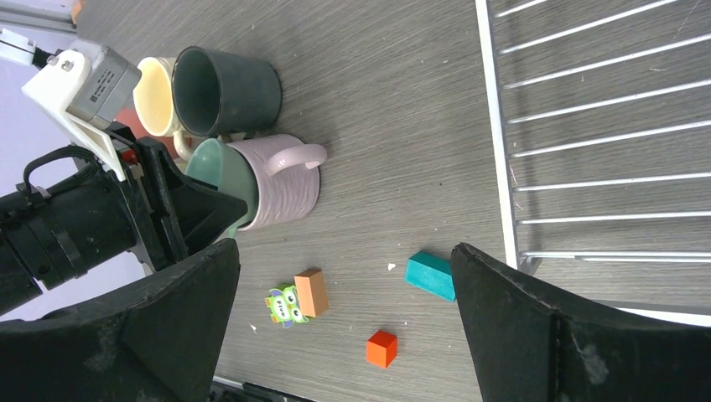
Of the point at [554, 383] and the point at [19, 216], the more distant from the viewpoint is the point at [19, 216].
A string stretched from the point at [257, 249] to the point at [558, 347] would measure 46.3 cm.
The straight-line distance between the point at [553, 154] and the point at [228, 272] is 25.2 cm.
